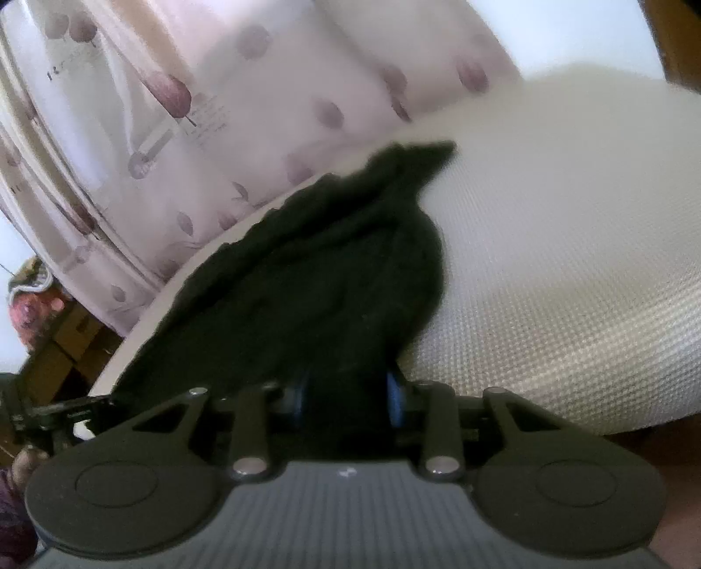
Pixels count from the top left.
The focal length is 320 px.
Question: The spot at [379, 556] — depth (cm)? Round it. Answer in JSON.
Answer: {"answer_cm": 4}

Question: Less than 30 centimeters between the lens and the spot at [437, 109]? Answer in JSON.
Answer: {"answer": false}

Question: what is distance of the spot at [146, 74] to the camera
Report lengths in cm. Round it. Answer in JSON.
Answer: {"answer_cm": 51}

